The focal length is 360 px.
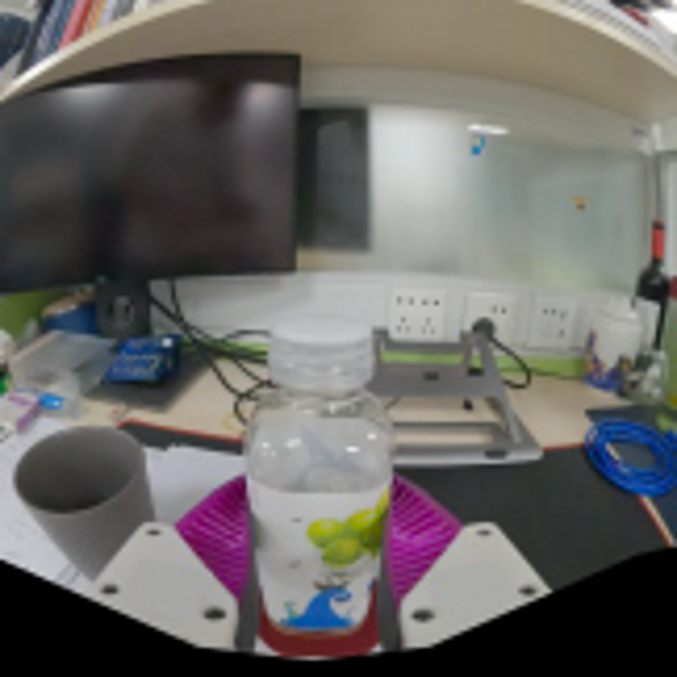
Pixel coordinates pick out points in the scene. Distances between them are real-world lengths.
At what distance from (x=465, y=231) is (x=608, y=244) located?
281 mm

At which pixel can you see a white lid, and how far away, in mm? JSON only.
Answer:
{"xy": [323, 361], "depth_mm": 103}

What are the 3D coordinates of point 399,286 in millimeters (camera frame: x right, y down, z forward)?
(88, -75, 521)

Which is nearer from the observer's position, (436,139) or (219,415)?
(219,415)

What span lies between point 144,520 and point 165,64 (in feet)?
1.71

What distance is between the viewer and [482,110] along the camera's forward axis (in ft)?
1.46

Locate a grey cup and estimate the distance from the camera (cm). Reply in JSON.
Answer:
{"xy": [85, 495], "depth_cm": 18.4}

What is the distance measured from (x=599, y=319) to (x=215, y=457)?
0.54 metres

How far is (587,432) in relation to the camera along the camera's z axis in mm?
365

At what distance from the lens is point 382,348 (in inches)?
18.37

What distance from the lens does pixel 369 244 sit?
0.53m

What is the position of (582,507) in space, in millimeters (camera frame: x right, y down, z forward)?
(229, 158, 251)

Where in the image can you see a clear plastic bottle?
(323, 482)

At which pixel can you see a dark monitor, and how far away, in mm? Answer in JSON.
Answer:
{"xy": [139, 173], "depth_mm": 395}

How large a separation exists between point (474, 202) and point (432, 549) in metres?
0.52

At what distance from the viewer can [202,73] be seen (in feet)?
1.19

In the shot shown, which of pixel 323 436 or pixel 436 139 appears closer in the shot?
pixel 323 436

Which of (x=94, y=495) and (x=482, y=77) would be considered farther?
(x=482, y=77)

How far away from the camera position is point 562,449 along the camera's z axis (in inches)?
13.54

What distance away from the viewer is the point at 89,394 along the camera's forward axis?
1.343ft

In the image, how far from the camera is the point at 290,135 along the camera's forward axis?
0.42 metres

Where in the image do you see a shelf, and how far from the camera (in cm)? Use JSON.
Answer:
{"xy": [307, 22], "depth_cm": 29.7}
